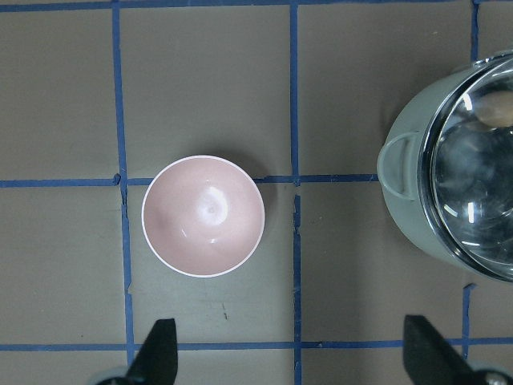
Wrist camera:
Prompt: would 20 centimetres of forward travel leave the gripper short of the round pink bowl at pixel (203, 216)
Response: yes

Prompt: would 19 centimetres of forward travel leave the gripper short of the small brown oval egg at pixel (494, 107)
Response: yes

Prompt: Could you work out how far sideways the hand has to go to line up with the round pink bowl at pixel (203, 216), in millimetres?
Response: 88 millimetres left

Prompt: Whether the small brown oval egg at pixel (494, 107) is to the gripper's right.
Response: yes

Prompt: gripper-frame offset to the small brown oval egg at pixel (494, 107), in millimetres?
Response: 264 millimetres right, 129 millimetres up, 287 millimetres forward

